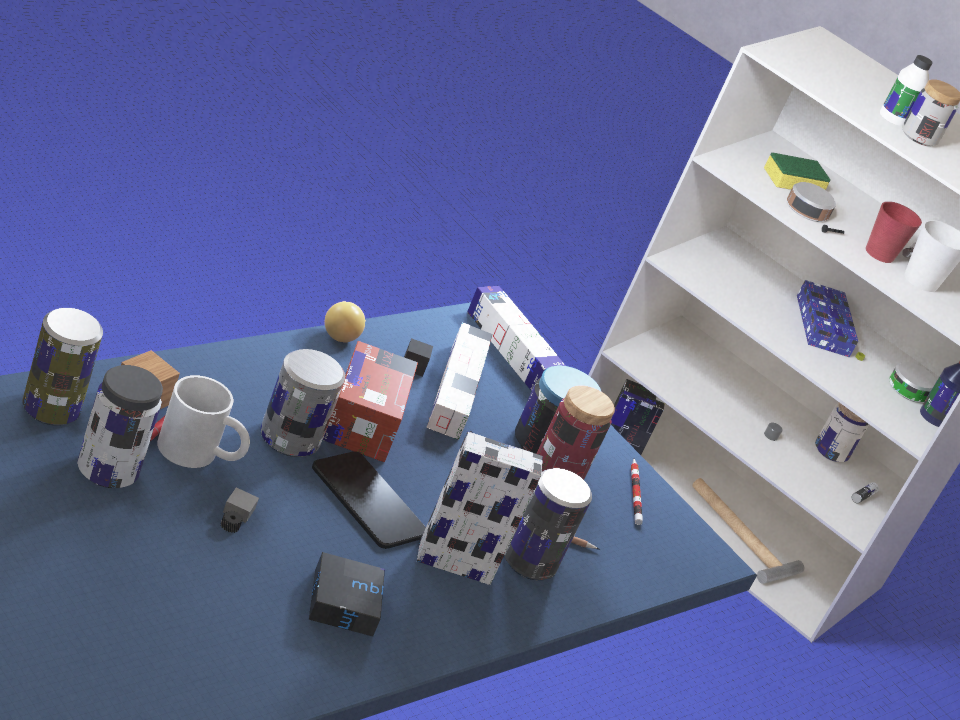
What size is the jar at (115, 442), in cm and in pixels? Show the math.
Actual size: about 13.7 cm
Edges: (103, 486), (137, 367)
Size in pixels = sqrt((137 - 103)^2 + (486 - 367)^2) = 124 px
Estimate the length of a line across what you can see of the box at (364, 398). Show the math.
Actual size: about 7.7 cm
Edges: (341, 391), (403, 412)
Size in pixels = sqrt((403 - 341)^2 + (412 - 391)^2) = 65 px
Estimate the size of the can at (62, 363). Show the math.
Actual size: about 13.5 cm
Edges: (46, 423), (77, 309)
Size in pixels = sqrt((77 - 46)^2 + (423 - 309)^2) = 118 px
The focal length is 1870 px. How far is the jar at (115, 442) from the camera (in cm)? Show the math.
Distance from the camera = focal length * actual size / size in pixels = 1870 * 13.7 / 124 = 206.6 cm
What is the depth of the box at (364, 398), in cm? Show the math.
Distance from the camera = focal length * actual size / size in pixels = 1870 * 7.7 / 65 = 221.5 cm
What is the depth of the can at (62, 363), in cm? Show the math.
Distance from the camera = focal length * actual size / size in pixels = 1870 * 13.5 / 118 = 213.9 cm
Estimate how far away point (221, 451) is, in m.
2.119
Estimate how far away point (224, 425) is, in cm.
210.7
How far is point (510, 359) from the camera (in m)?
2.505
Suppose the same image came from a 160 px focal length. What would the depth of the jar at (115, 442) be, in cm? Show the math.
Distance from the camera = focal length * actual size / size in pixels = 160 * 13.7 / 124 = 17.7 cm
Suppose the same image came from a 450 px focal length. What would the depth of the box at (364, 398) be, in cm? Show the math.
Distance from the camera = focal length * actual size / size in pixels = 450 * 7.7 / 65 = 53.3 cm
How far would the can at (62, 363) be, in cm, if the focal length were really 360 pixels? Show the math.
Distance from the camera = focal length * actual size / size in pixels = 360 * 13.5 / 118 = 41.2 cm
